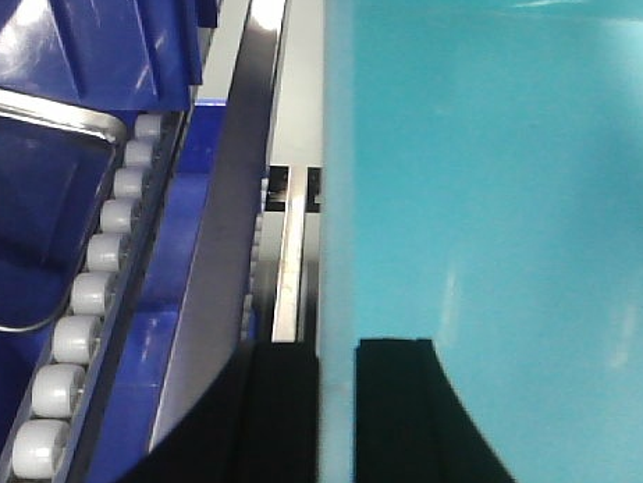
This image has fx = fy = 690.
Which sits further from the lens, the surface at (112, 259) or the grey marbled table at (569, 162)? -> I don't see any grey marbled table in this image.
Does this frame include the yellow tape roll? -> No
